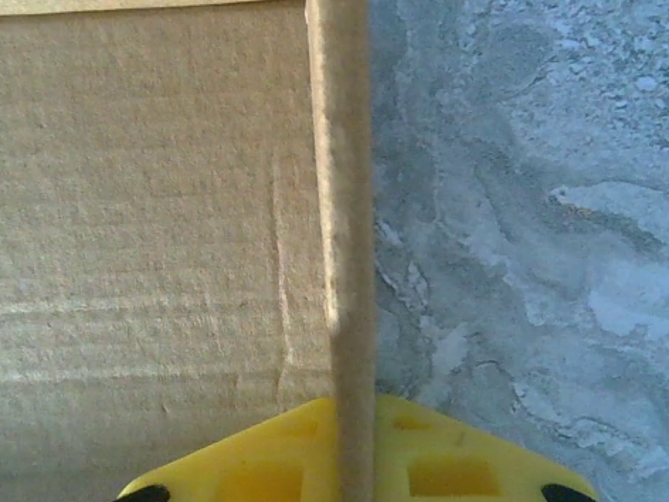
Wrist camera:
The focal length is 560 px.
### How far are pixel (x=235, y=114) and pixel (x=228, y=410) from each other? Give it in m.
~0.049 m

### Give an estimate of the distance between pixel (x=275, y=370) and pixel (x=166, y=358). Give it in m.
~0.018 m

### Give me the range from the camera to pixel (x=166, y=358). Give it in m.
~0.094 m

### Where along the depth axis is pixel (x=503, y=319), counting from the camera? Give it in m.
~0.099 m

### Determine whether pixel (x=275, y=370) is located at a distance greater than 0.13 m from the camera. Reply YES or NO.
NO

### Given 0.2 m, is pixel (x=304, y=247) nearer the camera than that? Reply YES or NO.
YES

### Where along the depth axis is pixel (x=235, y=114), counting from the camera? Give it in m.
~0.087 m

### I'd like the distance from the camera to pixel (x=228, y=410). Give it in m.
~0.095 m

